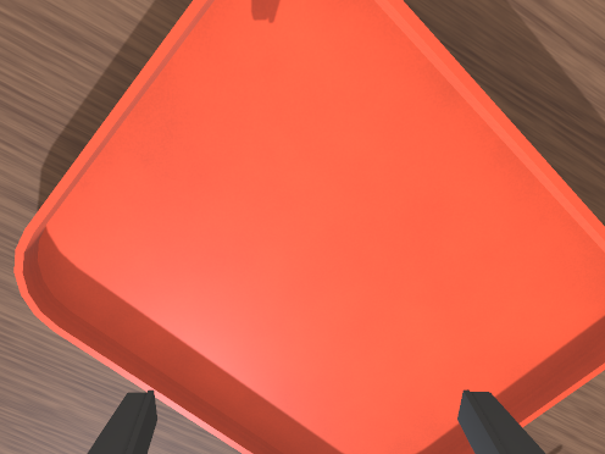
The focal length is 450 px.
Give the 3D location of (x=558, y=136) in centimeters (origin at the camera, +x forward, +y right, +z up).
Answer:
(15.9, 8.5, 3.0)

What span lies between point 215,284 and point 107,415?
3.24 inches

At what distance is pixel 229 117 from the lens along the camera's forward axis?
145 mm

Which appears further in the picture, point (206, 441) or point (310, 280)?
point (206, 441)

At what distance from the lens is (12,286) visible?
0.163 m

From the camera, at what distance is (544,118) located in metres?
0.157

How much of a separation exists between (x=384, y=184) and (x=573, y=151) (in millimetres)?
65

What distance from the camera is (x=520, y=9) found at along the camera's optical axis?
0.144 meters

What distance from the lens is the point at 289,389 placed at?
18.5cm

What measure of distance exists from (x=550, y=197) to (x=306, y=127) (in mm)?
89

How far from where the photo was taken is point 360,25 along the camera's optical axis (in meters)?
0.139

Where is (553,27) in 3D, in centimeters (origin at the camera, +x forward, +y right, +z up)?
(14.7, 7.7, 6.1)

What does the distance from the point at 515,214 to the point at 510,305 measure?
37 millimetres

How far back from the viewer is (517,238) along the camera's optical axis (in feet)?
0.553

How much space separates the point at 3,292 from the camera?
163 mm
